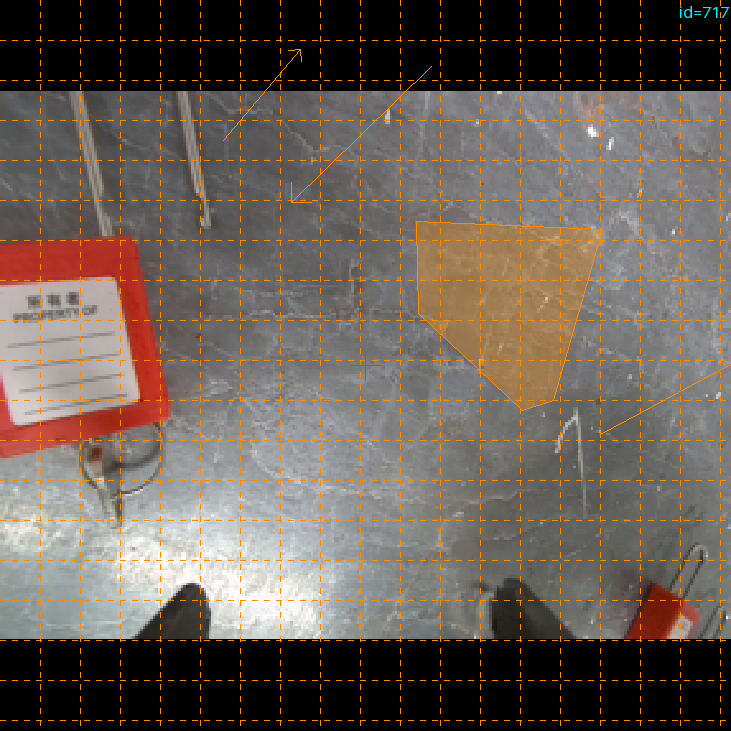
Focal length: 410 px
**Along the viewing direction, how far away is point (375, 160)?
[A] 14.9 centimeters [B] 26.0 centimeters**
A

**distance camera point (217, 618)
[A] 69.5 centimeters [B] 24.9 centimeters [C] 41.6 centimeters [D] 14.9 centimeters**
D

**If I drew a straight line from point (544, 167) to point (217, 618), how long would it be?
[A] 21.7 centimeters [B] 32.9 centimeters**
A

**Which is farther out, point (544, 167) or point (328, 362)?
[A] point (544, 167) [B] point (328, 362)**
A

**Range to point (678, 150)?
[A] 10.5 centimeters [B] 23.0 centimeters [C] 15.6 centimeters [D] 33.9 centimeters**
B

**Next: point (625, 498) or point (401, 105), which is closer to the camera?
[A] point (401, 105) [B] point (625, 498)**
A

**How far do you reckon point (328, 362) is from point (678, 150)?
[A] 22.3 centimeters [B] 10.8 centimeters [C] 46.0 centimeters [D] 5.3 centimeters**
A

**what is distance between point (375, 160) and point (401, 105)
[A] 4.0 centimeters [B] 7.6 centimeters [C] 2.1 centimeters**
C

